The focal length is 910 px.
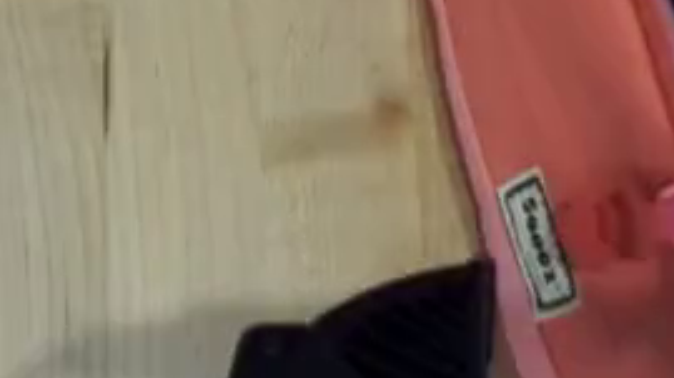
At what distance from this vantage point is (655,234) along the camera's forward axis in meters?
0.196

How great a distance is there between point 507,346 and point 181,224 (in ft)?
0.335

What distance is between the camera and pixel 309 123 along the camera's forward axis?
285 millimetres

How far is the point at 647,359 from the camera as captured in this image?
0.204 m

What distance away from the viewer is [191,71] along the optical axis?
0.957 feet

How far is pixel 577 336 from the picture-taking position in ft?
0.734

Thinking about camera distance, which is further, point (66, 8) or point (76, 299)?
point (66, 8)

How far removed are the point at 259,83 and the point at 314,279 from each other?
0.206ft

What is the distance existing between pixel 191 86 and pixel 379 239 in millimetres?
74

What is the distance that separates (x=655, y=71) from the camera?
194 mm

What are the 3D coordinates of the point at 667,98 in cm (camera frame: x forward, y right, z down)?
(19.2, 7.2, -2.0)

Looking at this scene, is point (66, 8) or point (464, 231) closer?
point (464, 231)

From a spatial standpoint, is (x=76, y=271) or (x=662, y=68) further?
(x=76, y=271)

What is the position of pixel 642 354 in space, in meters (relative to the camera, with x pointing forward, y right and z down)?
(0.205, 0.071, 0.039)

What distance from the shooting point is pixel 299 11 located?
29.4cm

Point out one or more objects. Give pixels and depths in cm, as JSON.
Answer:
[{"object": "little white label", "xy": [537, 246], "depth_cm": 22.8}]

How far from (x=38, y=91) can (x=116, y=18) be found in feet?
0.104

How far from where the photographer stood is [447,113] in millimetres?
282
